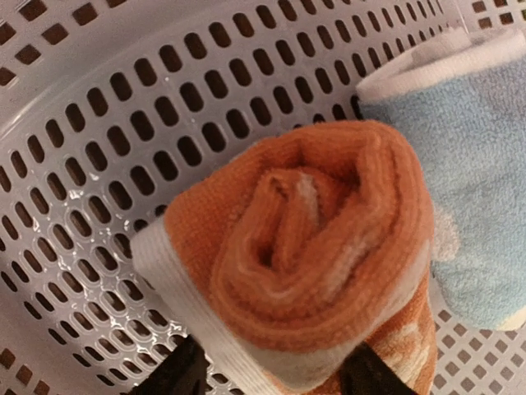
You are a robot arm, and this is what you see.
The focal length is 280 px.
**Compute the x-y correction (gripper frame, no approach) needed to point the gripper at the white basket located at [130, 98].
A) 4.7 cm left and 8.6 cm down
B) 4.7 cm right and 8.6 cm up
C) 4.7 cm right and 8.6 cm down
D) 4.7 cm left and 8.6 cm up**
D

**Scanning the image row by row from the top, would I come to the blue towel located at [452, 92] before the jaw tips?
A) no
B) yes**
B

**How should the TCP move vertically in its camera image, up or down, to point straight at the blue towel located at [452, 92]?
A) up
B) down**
A

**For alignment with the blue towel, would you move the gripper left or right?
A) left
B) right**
B

